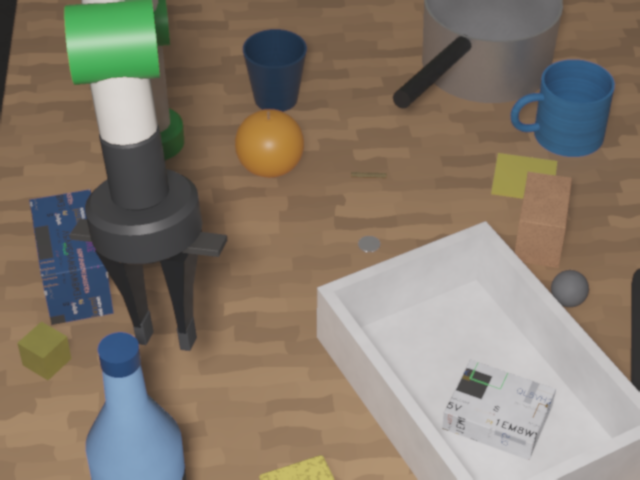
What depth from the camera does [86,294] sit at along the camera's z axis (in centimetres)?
137.7

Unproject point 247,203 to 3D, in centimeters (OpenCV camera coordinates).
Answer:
(-8.3, -4.2, 152.8)

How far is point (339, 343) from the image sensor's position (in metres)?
1.33

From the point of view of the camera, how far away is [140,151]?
3.093 ft

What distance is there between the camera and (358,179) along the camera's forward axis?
155.7 cm

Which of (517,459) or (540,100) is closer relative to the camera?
(517,459)

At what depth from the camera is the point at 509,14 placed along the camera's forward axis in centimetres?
174.8

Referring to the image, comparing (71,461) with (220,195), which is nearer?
(71,461)

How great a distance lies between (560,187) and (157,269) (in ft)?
1.47

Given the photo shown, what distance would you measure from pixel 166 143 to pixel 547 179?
1.443 feet

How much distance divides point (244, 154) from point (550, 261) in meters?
0.36

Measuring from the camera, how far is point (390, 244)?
58.32 inches

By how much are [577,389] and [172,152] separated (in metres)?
0.56

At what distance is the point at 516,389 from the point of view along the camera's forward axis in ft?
4.26

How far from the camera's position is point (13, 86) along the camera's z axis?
167.7 centimetres

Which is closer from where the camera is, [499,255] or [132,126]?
[132,126]

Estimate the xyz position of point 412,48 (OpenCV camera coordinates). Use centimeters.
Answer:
(12.0, -24.8, 173.4)
